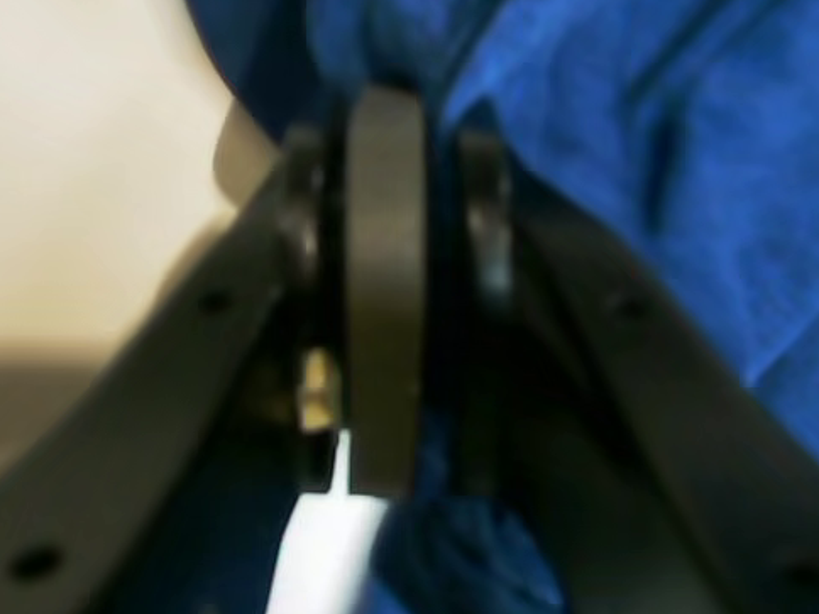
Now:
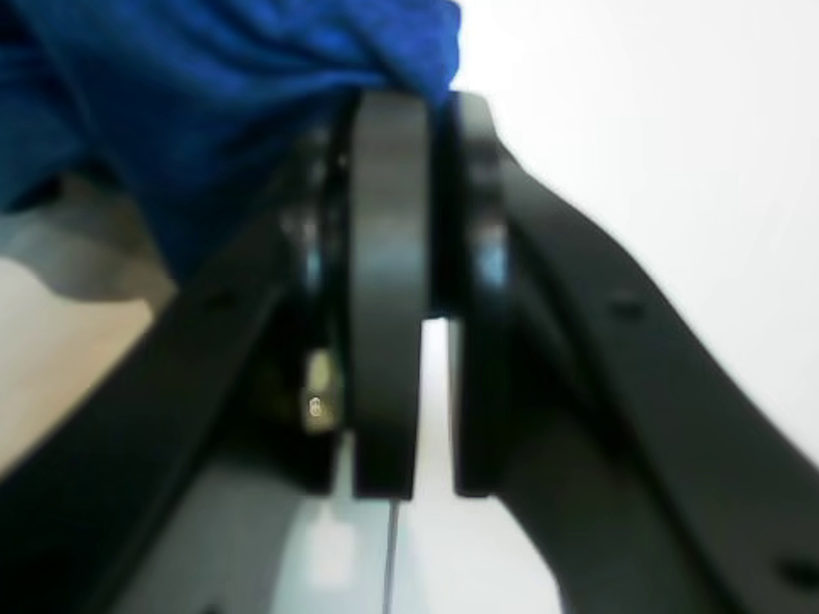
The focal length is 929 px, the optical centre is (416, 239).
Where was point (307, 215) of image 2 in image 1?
on the gripper
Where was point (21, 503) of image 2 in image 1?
on the gripper
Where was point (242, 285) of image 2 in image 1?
on the gripper
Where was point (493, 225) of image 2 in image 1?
on the gripper
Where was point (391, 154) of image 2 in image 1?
on the gripper
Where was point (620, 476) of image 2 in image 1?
on the gripper
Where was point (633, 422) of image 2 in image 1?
on the gripper
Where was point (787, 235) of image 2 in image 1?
out of view
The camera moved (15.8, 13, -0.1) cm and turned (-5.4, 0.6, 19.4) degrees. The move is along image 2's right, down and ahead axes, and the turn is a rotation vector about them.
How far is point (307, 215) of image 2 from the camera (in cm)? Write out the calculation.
In image 1: it moves with the camera, so can't triangulate
Estimated depth: about 9.8 cm
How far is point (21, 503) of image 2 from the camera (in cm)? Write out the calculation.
In image 1: it moves with the camera, so can't triangulate
Estimated depth: about 6.2 cm
